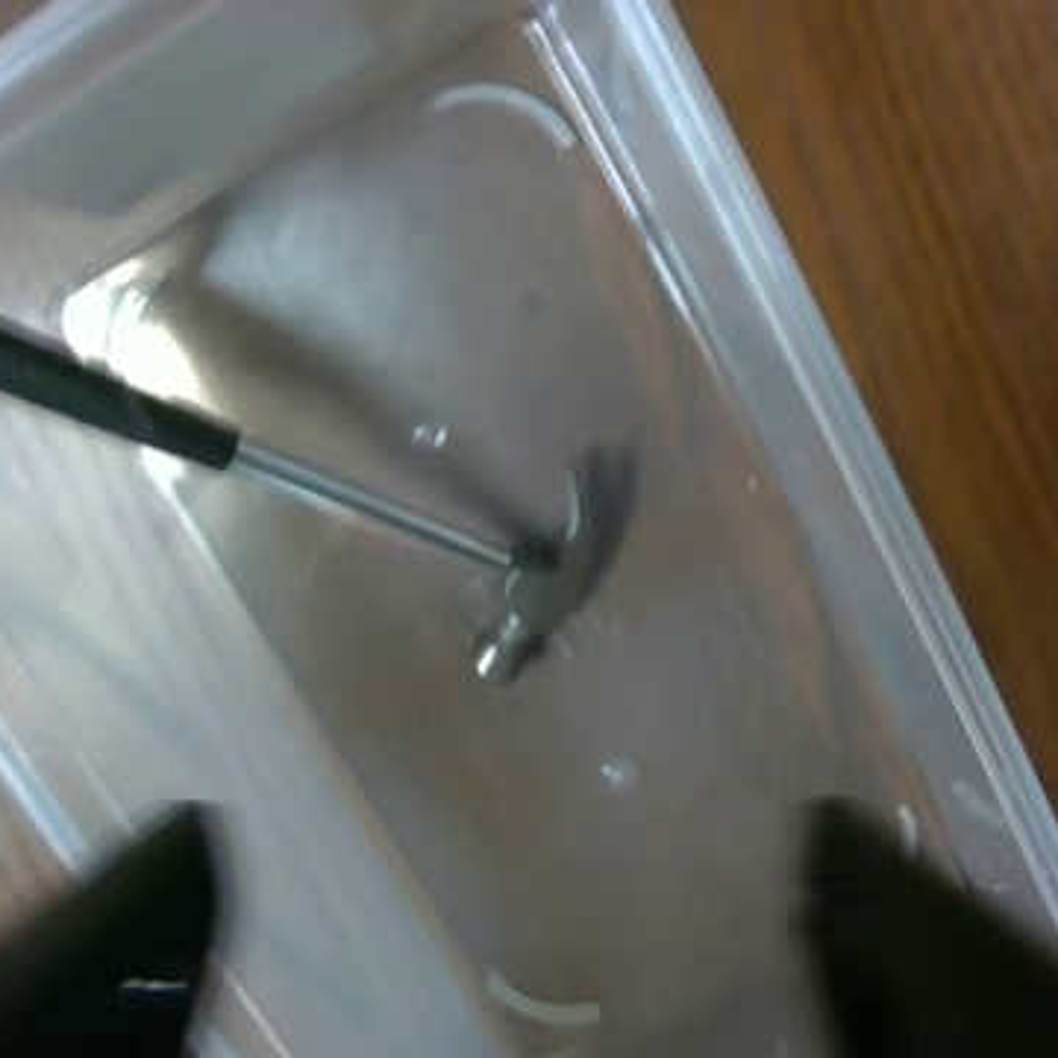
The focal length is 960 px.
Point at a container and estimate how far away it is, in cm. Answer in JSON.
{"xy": [383, 218], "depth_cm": 26.2}
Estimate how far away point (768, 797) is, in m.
0.294
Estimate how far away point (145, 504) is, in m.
0.290
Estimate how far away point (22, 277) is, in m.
0.277
